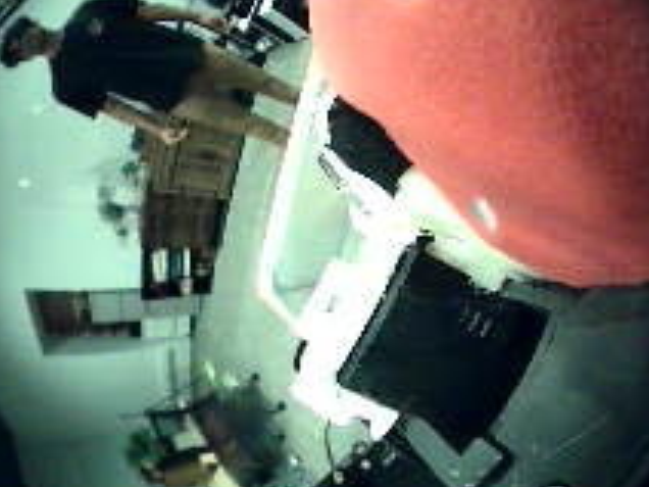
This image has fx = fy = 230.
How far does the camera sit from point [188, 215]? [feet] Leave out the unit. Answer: 6.7
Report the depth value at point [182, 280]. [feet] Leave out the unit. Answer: 7.5
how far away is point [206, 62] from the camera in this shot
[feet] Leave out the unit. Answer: 2.8
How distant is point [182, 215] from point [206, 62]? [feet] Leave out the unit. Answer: 5.1
